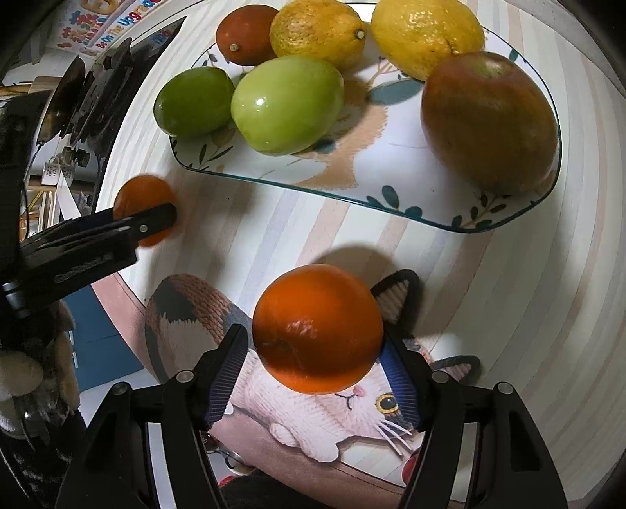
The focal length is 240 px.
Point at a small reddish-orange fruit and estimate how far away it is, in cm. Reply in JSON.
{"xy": [316, 320], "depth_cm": 8.6}
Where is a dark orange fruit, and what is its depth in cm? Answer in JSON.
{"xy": [142, 193], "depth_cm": 14.0}
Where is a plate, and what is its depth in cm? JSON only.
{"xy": [375, 159], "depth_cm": 11.8}
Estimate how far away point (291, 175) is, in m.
0.120
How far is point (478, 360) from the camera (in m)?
0.111
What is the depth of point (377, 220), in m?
0.130
